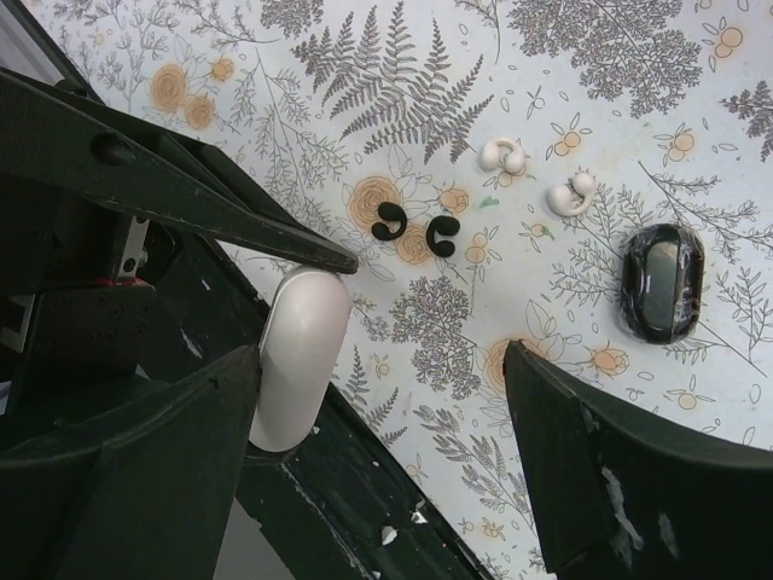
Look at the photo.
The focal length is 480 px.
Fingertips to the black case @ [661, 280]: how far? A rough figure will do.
Close to 18 cm.
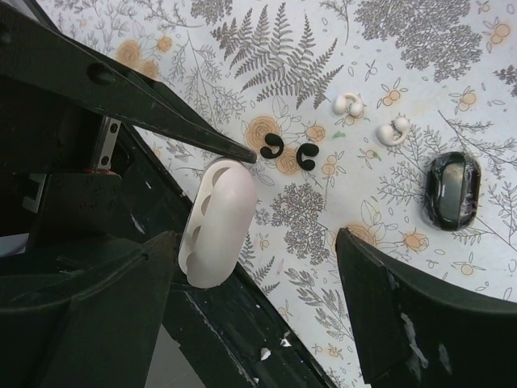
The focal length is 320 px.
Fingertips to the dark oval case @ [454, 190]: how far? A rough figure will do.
Close to 20 cm.
